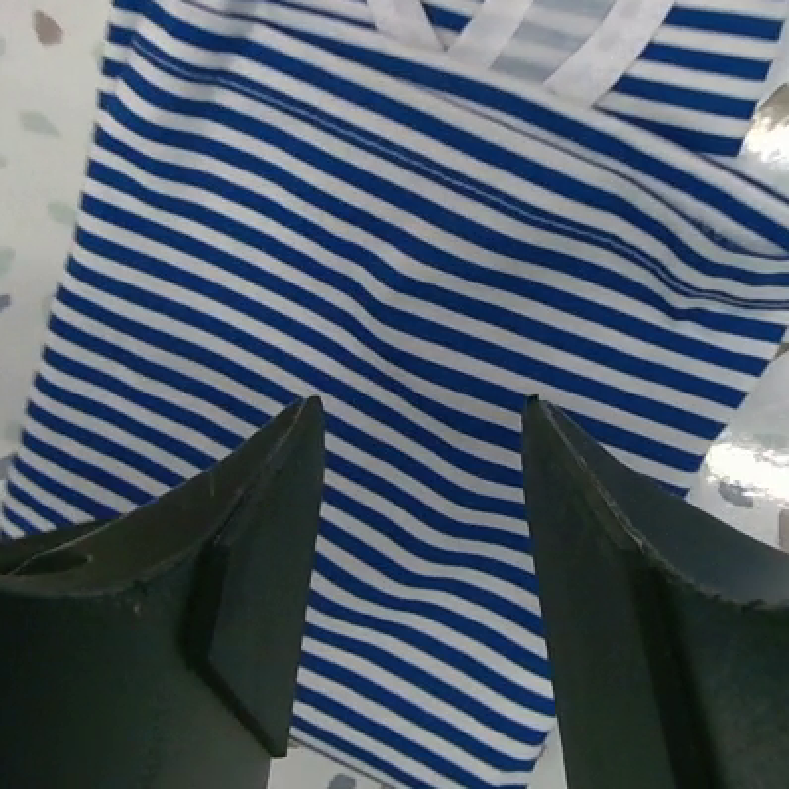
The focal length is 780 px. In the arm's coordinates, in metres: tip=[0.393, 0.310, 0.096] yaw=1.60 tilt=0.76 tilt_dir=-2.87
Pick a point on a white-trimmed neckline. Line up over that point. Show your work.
White-trimmed neckline: at (607, 54)
Where the gripper would land: (486, 349)
Error right in the picture ≈ 0.032 m
Error up in the picture ≈ 0.080 m
Picture right, in the arm's axes = (cos(yaw), sin(yaw)) = (cos(1.60), sin(1.60)) = (-0.029, 1.000)
Picture up, in the arm's axes = (-sin(yaw), cos(yaw)) = (-1.000, -0.029)
Move = error right * picture right + error up * picture up = 0.032 * (-0.029, 1.000) + 0.080 * (-1.000, -0.029) = (-0.081, 0.030) m
Goal = tip + move = (0.393, 0.310) + (-0.081, 0.030) = (0.312, 0.340) m
Distance to move = sqrt((-0.081)^2 + 0.030^2) = 0.086 m
Already lined up (within 0.02 m)? 0.086 >= 0.02, so no
